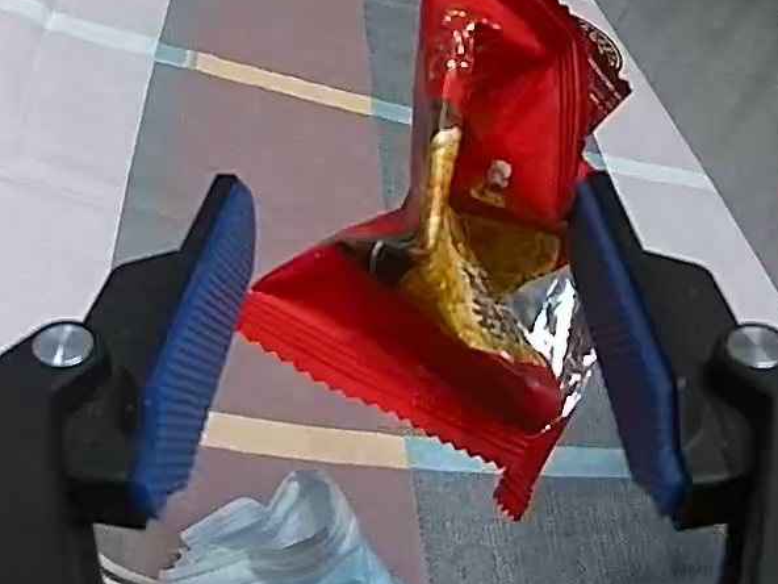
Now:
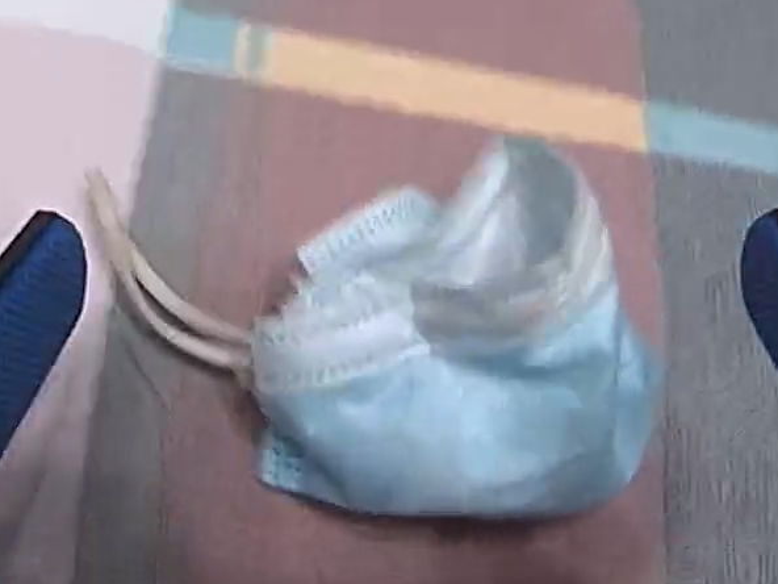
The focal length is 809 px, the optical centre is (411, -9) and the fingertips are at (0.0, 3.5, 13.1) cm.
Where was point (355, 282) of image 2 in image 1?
[216, 549]
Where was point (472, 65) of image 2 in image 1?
[282, 422]
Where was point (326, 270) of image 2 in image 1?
[199, 543]
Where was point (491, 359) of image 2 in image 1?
out of view
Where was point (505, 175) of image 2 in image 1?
[298, 489]
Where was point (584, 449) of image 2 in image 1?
out of view
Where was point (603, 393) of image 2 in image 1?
out of view
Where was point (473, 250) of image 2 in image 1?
[283, 531]
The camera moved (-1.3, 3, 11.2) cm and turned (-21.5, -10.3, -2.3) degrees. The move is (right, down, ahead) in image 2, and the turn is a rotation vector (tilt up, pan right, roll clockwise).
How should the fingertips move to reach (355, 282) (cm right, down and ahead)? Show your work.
Same point in image 1: (216, 549)
Lens distortion: too large to triangulate
Estimated depth ≈ 13.2 cm
Right of the camera ≈ -1.0 cm
Down from the camera ≈ 5.0 cm
From the fingertips = (right, down, depth) − fingertips = (-1.0, 5.0, 13.2) − (0.0, 3.5, 13.1) = (-1.0, 1.5, 0.1) cm
Would the fingertips close on that exact spot? maybe
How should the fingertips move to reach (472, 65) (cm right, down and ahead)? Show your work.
Same point in image 1: (282, 422)
Lens distortion: too large to triangulate
Estimated depth ≈ 19.3 cm
Right of the camera = (x − centre x) × depth ÷ focal length = (472 − 411) × 19.3 ÷ 809 = 1.5 cm
Down from the camera = (y − centre y) × depth ÷ focal length = (65 − (-9)) × 19.3 ÷ 809 = 1.8 cm
From the fingertips = (right, down, depth) − fingertips = (1.5, 1.8, 19.3) − (0.0, 3.5, 13.1) = (1.5, -1.7, 6.2) cm
Would the fingertips close on that exact spot? no
